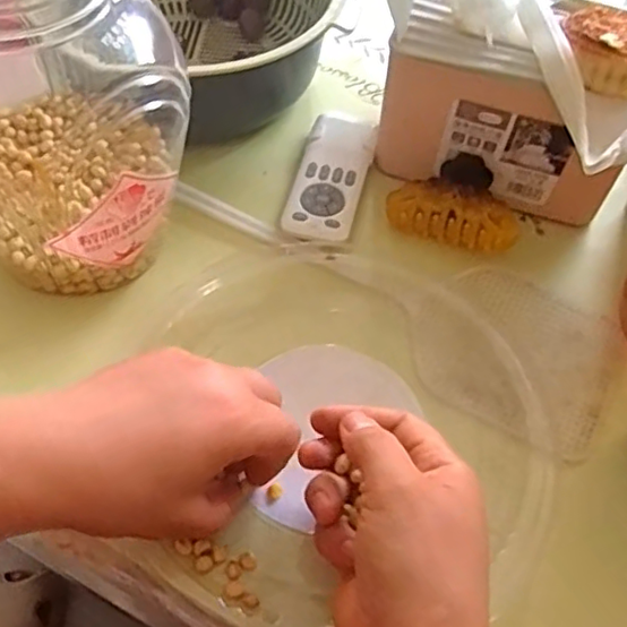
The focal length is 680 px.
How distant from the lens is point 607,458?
36.9 cm

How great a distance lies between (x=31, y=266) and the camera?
1.275ft

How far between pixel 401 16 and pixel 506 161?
0.11 metres

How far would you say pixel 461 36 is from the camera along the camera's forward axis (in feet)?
1.45

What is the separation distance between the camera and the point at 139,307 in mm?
405

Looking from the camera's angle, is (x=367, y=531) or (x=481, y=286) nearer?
(x=367, y=531)

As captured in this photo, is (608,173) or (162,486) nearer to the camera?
(162,486)

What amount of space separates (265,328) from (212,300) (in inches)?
1.44

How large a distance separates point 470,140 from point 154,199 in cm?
21.1

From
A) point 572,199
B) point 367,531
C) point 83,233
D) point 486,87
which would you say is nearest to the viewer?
point 367,531

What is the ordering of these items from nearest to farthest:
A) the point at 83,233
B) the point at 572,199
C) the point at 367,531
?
the point at 367,531, the point at 83,233, the point at 572,199

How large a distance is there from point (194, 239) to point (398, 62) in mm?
170

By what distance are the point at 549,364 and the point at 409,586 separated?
0.21 metres

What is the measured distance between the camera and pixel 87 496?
0.842ft

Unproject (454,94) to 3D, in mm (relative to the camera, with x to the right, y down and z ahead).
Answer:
(88, -136, 431)

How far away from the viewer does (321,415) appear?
12.73 inches

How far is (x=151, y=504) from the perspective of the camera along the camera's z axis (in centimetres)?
26.8

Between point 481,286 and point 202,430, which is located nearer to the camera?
point 202,430

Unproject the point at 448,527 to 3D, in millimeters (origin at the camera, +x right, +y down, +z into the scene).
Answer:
(50, 79, 246)

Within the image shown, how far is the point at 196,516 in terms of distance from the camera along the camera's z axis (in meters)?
0.29

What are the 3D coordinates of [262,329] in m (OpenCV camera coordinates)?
(-0.031, 0.010, 0.411)

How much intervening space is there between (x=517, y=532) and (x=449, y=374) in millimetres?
101

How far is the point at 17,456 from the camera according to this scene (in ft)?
0.82
